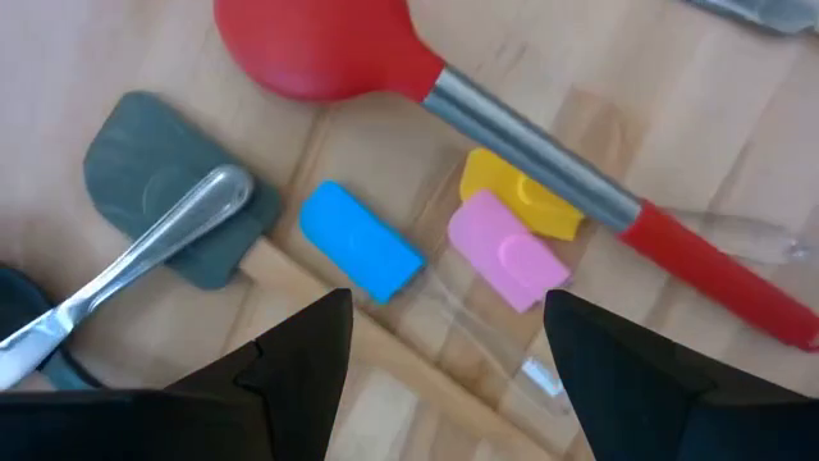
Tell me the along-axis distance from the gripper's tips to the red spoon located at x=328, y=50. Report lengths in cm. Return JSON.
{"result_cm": 7}
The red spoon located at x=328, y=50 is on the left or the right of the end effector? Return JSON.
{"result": "left"}
